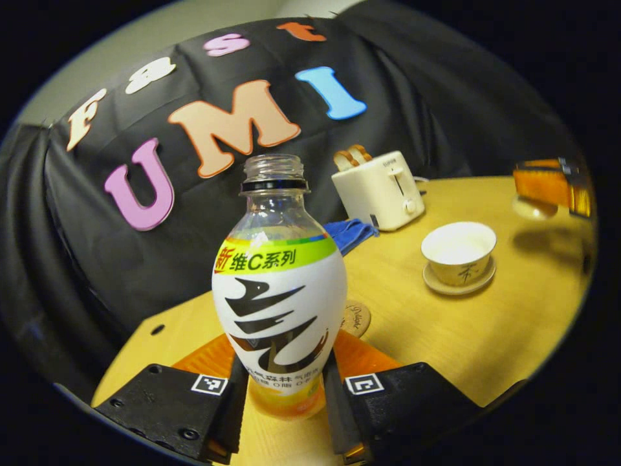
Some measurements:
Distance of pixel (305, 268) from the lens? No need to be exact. Maybe 71 mm.
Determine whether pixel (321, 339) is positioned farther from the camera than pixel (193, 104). Nope.
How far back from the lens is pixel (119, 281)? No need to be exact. 488 mm, roughly.
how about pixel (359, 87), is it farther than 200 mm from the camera Yep.
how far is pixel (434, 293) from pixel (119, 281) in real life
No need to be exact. Looks like 880 mm.
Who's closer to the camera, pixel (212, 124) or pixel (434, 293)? It's pixel (434, 293).
